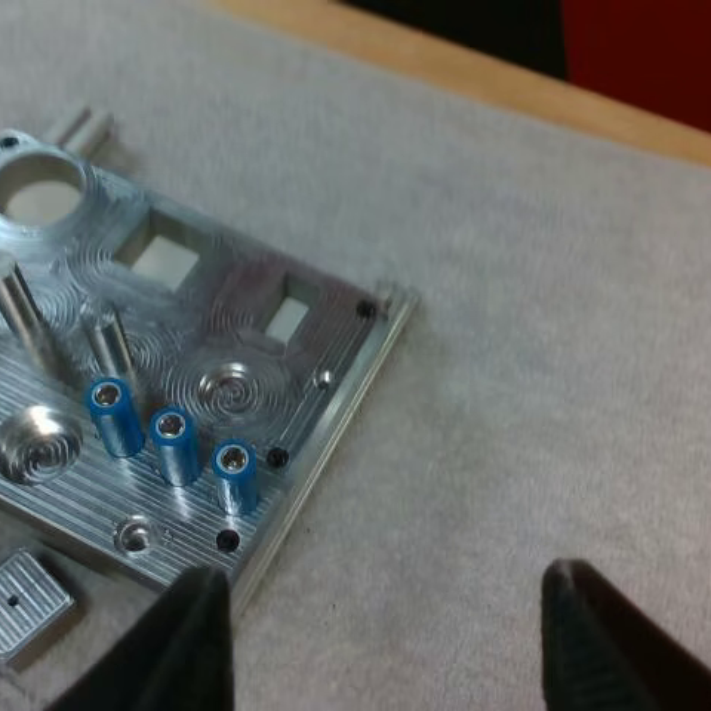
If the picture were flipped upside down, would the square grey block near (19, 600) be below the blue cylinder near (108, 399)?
No.
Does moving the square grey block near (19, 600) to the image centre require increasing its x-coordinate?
Yes.
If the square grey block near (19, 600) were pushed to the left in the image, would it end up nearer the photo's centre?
No.
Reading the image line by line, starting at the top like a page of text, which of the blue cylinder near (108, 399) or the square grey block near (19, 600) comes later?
The square grey block.
